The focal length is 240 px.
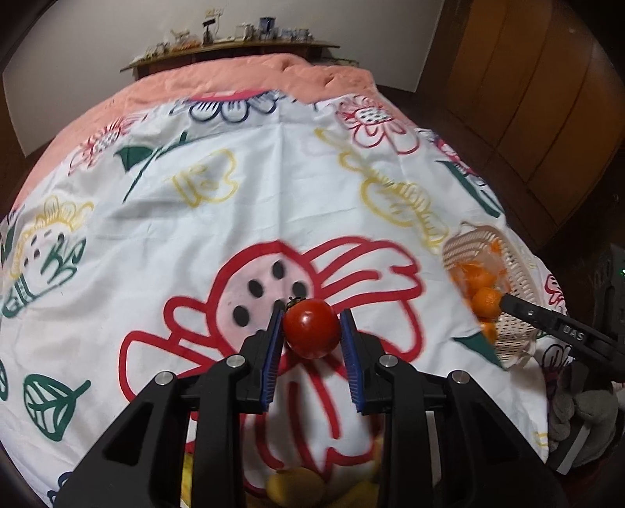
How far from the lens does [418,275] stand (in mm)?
153

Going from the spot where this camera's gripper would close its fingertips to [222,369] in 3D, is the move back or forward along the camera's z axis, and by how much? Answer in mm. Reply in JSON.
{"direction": "back", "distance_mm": 58}

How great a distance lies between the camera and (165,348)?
11.6 centimetres

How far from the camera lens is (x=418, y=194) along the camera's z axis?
326 mm

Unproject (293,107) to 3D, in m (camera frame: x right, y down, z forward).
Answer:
(-0.026, -0.234, 0.325)

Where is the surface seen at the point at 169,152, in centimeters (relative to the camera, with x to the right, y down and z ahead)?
(-15.7, -11.5, 21.7)

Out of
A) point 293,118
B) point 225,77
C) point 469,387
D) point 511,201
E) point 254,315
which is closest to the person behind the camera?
point 469,387

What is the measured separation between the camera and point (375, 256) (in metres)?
0.158

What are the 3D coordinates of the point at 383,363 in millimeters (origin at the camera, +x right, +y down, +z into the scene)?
(25, 37, 75)

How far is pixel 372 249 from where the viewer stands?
0.530ft

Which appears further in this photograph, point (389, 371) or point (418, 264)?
point (418, 264)

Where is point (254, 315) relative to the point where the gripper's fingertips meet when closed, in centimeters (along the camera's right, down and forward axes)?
(-3.3, 0.1, 1.0)

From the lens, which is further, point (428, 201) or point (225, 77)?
point (225, 77)

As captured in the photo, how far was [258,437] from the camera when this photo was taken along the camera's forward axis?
0.103m

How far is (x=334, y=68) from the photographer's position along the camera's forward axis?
3.174 feet

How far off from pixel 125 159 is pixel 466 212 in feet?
1.813

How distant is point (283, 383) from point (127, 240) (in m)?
0.154

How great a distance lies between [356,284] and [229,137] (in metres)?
0.196

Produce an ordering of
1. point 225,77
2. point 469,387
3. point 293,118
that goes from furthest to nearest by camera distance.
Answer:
point 225,77 > point 293,118 > point 469,387

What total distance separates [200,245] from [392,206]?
157 millimetres

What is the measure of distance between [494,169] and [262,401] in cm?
206.0

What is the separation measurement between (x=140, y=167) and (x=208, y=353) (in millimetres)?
222

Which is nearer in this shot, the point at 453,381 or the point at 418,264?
the point at 453,381

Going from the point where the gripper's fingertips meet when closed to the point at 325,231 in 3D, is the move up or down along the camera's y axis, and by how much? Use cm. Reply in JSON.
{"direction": "up", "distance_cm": 5.3}

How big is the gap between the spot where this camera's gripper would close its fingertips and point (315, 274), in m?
0.037

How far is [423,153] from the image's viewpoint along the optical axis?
36.9cm

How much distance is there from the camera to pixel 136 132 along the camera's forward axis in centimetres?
27.2
